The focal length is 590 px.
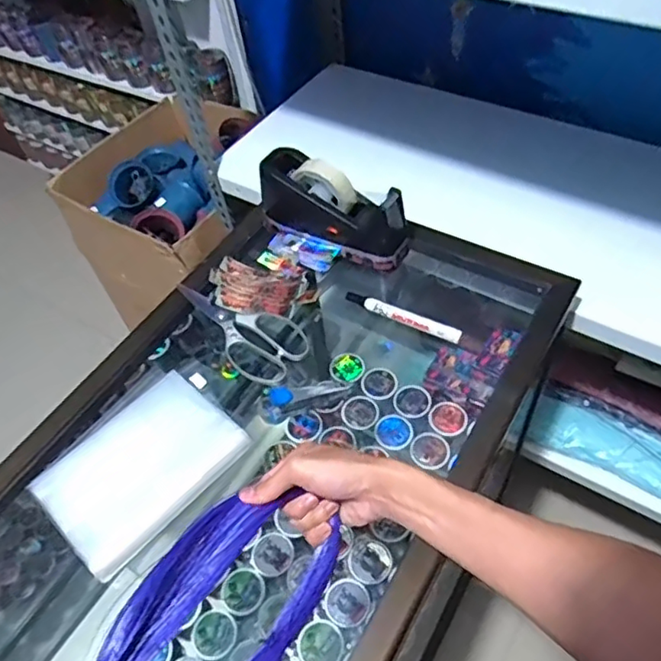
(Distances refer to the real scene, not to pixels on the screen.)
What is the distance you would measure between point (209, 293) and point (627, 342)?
1.761 feet

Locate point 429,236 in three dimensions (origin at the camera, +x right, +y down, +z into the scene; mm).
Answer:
(132, -124, 781)

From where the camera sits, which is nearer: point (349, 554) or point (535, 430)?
point (349, 554)

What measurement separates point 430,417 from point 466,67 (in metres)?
0.660

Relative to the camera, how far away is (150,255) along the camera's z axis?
3.722 feet

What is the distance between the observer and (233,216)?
1090 millimetres

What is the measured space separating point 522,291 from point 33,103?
170.9 centimetres

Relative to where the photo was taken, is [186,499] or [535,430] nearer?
[186,499]

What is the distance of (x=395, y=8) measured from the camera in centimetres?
104.4

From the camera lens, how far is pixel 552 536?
40.3 centimetres

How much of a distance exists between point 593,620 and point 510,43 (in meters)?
0.921

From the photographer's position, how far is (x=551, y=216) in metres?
0.915

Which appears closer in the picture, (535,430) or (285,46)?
(535,430)

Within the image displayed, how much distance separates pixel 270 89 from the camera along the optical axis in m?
1.354

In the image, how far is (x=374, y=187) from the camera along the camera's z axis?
106.4 centimetres

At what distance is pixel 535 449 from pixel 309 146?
2.268 ft

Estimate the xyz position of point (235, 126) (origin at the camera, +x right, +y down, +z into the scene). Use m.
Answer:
(-0.211, -0.453, 1.302)

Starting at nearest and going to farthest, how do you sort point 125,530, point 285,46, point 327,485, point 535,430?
1. point 327,485
2. point 125,530
3. point 535,430
4. point 285,46

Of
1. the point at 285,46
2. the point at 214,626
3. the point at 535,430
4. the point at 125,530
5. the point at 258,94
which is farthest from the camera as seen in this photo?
the point at 258,94

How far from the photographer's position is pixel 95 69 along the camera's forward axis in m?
1.529

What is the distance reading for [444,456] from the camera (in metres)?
0.817

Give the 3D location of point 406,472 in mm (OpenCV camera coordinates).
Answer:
(61, 114, 473)

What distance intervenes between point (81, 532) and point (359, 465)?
29.1 cm
